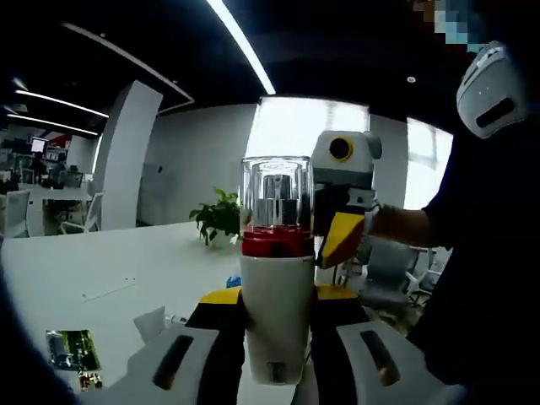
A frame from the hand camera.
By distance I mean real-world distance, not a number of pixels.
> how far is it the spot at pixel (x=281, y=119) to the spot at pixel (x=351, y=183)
8.9 ft
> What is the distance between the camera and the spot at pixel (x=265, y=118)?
8.6 ft
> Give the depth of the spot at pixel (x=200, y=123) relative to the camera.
9.6 ft
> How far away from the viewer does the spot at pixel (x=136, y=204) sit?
7.7 ft
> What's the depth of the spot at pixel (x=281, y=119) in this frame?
8.4 ft
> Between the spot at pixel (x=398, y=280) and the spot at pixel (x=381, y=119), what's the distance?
7.5 ft
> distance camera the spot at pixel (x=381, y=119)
7.1 ft
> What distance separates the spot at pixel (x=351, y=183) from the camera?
0.6 ft
